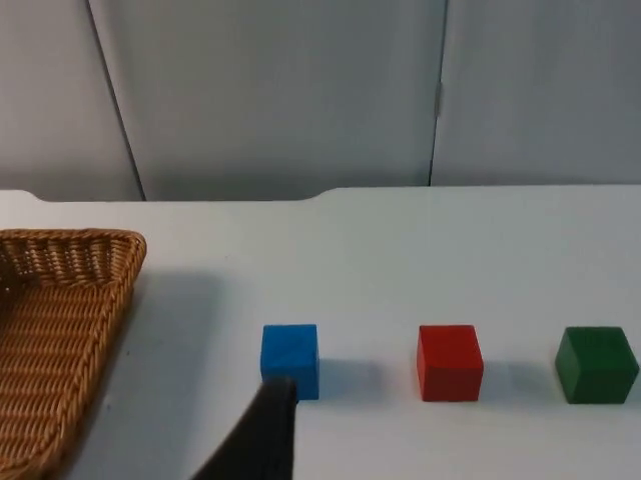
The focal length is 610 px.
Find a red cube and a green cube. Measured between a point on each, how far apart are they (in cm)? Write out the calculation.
Red cube: pixel (449, 361), depth ≈ 49.9 cm
Green cube: pixel (597, 363), depth ≈ 49.5 cm
Difference in the image plane ≈ 11.7 cm
Depth difference = 49.9 - 49.5 = 0.4 cm
Straight-line distance = sqrt(difference in the image plane^2 + depth difference^2) = sqrt(11.7^2 + 0.4^2) = 11.7 cm
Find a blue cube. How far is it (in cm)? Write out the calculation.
Pixel: (288, 359)
Edge pixels: (260, 362), (318, 362)
Span in the image = 318 - 260 = 58 px
True span ≈ 4.8 cm
Distance from the camera = focal length * true span / span in the image = 610 * 4.8 / 58 = 50.5 cm
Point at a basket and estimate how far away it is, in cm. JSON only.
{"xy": [69, 237], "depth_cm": 61.3}
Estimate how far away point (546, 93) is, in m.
0.705
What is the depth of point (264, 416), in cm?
9.7
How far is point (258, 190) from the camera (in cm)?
82.7
